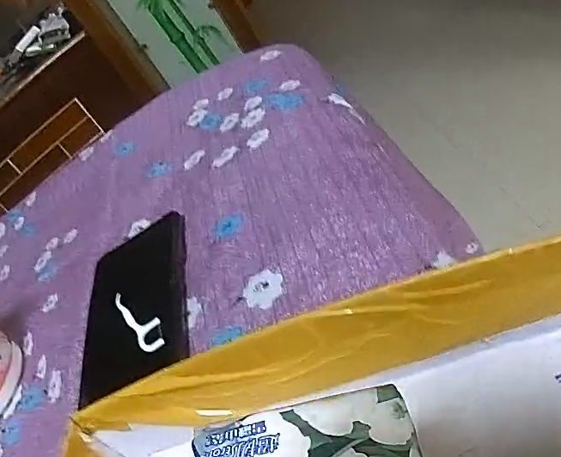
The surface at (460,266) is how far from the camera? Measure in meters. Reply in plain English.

The surface at (460,266) appears at a camera distance of 0.155 m.

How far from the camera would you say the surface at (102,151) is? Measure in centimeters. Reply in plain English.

The surface at (102,151) has a depth from the camera of 57.4 cm.

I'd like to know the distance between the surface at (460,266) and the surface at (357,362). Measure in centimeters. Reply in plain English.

The surface at (460,266) and the surface at (357,362) are 5.2 cm apart.

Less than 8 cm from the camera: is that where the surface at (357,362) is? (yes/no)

no

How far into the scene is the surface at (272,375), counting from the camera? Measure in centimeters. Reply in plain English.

The surface at (272,375) appears at a camera distance of 18.8 cm.

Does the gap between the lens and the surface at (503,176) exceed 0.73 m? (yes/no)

yes

